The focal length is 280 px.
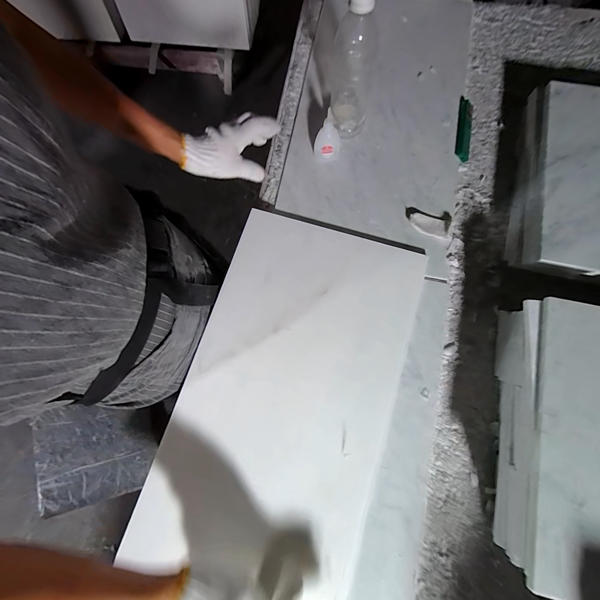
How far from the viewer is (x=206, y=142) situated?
415 mm

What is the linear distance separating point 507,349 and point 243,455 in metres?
0.408

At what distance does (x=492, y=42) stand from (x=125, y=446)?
112.5cm

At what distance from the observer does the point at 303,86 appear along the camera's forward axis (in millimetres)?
565

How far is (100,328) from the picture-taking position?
21.7 centimetres

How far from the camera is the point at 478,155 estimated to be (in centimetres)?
52.2

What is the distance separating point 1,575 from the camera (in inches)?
9.56

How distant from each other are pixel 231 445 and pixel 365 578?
0.246m

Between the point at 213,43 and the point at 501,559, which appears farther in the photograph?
the point at 213,43

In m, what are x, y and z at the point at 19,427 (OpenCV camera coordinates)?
(-1.044, 0.473, 1.053)

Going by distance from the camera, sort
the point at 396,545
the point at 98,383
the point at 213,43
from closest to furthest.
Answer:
the point at 98,383
the point at 396,545
the point at 213,43

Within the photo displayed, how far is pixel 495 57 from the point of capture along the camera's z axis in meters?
0.580

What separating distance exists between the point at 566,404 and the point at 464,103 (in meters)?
0.530

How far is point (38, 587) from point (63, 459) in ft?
1.363

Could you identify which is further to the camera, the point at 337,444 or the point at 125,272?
the point at 337,444

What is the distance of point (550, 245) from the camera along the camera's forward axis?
1.299 ft

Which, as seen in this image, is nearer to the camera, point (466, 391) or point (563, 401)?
point (563, 401)

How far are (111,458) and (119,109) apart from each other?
24.41 inches

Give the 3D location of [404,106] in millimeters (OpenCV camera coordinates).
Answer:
(200, -371, 544)

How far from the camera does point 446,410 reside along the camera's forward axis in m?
0.431

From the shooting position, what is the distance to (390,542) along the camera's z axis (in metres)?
0.386

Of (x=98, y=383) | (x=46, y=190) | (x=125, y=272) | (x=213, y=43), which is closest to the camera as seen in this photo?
(x=46, y=190)

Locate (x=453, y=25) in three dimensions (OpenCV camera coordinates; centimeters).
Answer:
(32.3, -57.8, 59.7)
